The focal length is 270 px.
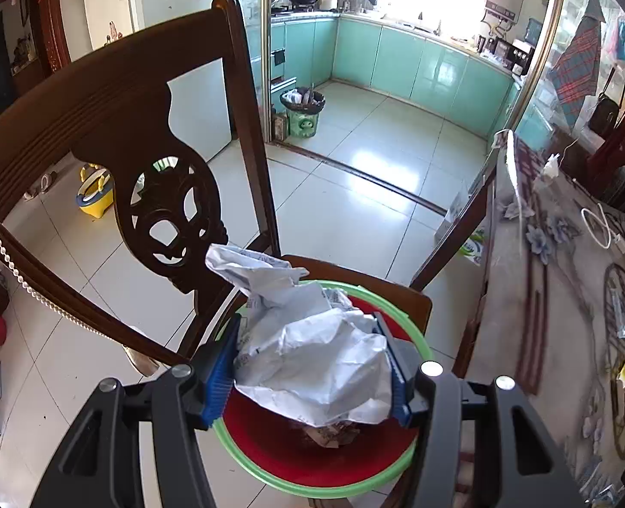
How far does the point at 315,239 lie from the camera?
117.8 centimetres

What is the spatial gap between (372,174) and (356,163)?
12.6 cm

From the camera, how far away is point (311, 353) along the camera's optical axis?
8.4 centimetres

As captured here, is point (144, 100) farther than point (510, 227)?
No

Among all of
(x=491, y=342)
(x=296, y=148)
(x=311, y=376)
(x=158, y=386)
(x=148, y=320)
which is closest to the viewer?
(x=158, y=386)

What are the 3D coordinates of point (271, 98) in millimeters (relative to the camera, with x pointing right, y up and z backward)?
(-256, 991, -1468)

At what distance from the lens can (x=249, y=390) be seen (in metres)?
0.085

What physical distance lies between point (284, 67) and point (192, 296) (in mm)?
1684

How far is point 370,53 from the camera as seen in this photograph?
190.8cm

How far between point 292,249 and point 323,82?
2.000m

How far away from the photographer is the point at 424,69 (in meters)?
1.792

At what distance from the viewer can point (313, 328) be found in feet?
0.287

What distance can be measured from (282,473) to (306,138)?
1.723 metres

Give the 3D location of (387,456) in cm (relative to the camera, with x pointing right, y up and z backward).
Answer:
(8.6, -23.0, -22.7)

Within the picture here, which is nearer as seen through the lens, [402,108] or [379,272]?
[379,272]

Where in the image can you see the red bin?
[326, 489]

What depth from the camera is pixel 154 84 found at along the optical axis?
0.212m

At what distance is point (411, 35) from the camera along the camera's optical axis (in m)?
1.584
